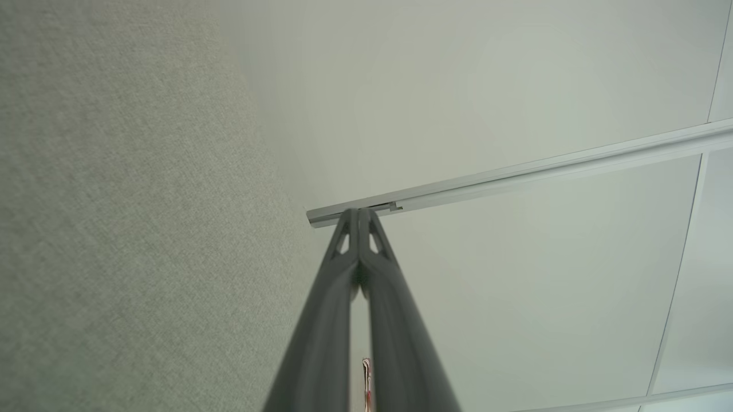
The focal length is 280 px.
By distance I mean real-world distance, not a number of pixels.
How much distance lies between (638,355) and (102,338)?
4.669 ft

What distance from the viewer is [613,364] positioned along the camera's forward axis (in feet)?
3.11

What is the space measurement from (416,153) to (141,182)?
0.59 metres

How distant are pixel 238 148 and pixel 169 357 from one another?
0.636 ft

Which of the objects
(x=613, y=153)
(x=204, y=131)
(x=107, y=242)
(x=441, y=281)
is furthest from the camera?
(x=441, y=281)

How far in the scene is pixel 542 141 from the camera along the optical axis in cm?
65.8

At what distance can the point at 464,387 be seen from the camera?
1.05 metres

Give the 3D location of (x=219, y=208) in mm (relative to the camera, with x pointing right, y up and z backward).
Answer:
(-125, -10, -242)

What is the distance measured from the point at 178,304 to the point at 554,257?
904 mm

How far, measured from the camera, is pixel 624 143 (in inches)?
25.29

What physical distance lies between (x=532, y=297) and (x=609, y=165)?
0.44 metres

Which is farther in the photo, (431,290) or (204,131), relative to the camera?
(431,290)

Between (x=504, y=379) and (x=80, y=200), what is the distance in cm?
129.3

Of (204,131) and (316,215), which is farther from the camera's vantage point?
(316,215)

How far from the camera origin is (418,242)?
0.81 meters

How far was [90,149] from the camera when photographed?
0.15 m

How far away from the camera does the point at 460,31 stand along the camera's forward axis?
57.8cm

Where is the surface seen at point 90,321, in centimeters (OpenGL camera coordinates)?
(-13.7, -6.3, -13.5)

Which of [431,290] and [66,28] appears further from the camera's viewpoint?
[431,290]

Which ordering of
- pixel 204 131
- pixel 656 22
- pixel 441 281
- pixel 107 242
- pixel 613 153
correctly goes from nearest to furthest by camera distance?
pixel 107 242 < pixel 204 131 < pixel 656 22 < pixel 613 153 < pixel 441 281

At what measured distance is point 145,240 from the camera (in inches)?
6.78

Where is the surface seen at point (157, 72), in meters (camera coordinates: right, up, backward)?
(-0.159, 0.096, -0.212)

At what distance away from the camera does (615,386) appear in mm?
994
